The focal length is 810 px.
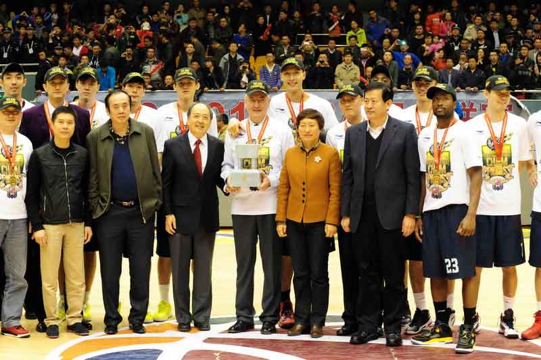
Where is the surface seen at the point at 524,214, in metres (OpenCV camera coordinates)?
(4.33, 0.58, 13.81)

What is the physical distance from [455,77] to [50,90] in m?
10.9

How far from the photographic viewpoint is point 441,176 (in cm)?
663

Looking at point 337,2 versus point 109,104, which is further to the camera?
point 337,2

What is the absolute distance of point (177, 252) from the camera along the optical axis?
7281 mm

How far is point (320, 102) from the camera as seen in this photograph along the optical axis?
7762 mm

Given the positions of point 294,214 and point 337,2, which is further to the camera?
point 337,2

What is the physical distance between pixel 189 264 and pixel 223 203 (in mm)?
6604

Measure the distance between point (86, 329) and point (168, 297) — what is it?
3.58 ft

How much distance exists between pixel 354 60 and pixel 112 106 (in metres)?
10.7

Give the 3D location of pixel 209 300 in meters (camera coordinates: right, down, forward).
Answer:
(-0.55, 1.09, 7.35)

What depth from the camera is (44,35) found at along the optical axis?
20.3 meters

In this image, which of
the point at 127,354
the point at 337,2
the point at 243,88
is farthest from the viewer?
the point at 337,2

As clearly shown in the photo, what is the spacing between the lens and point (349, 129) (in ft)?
22.7

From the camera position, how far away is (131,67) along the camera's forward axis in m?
17.8

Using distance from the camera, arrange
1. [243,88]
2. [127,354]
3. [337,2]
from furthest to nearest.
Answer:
[337,2] → [243,88] → [127,354]

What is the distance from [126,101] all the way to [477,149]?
3.06 metres

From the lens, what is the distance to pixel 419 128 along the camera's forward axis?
759cm

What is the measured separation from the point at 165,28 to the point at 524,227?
32.7 feet

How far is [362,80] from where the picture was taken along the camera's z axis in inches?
653

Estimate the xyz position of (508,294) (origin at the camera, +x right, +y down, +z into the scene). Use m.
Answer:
(2.07, 0.99, 7.06)

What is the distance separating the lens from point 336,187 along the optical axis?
6.93 meters

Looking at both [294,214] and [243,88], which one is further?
[243,88]
